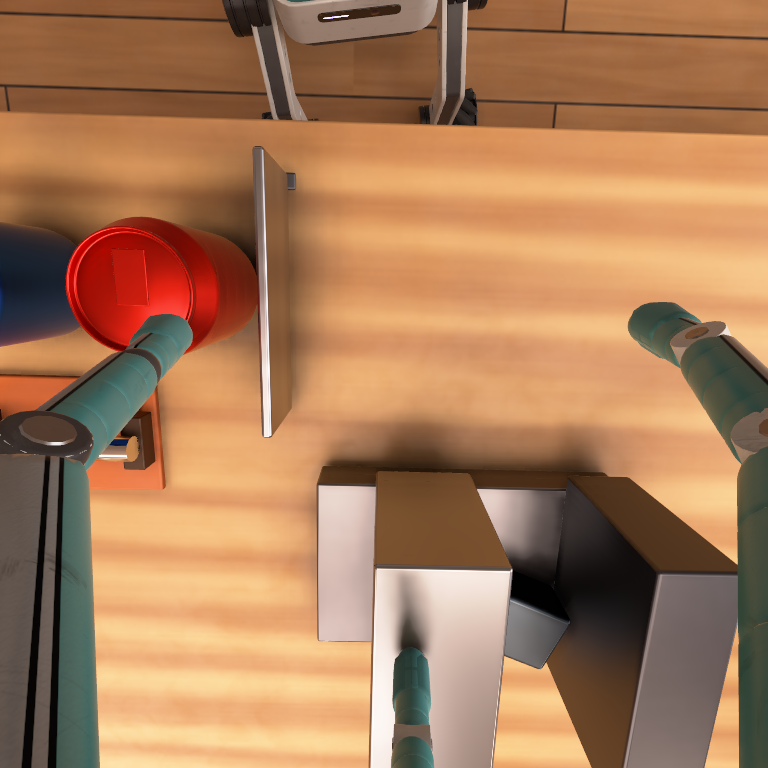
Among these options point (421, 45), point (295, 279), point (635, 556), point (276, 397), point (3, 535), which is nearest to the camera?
point (3, 535)

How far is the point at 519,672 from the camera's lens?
36.3 centimetres

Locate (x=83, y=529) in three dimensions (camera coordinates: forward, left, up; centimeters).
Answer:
(6.9, 4.5, -2.2)

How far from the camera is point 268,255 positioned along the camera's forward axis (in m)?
0.237

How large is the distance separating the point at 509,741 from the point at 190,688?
26.2 centimetres

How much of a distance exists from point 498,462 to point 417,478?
0.073 meters

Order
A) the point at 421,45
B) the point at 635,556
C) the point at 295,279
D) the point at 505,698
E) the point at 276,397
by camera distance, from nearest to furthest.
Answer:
the point at 635,556, the point at 276,397, the point at 295,279, the point at 505,698, the point at 421,45

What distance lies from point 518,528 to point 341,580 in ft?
0.404

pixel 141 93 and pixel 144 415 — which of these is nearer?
pixel 144 415

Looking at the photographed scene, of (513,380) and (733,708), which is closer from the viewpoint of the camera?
(513,380)

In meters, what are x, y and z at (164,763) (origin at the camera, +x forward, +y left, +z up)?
(0.381, 0.182, -0.315)

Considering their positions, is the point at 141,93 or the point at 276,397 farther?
the point at 141,93

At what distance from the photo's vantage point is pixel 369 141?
27.7 cm

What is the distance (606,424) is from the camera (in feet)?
1.041

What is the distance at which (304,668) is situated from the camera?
361 millimetres

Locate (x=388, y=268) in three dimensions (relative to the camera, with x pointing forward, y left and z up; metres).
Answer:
(0.293, -0.003, 0.074)

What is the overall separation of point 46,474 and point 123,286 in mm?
152

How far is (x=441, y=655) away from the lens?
20.5 cm

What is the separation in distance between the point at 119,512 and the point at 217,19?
3.396 feet

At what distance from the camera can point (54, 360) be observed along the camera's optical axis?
306 mm

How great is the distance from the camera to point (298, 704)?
1.209ft

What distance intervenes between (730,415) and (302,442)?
264mm

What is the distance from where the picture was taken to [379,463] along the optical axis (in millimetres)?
323
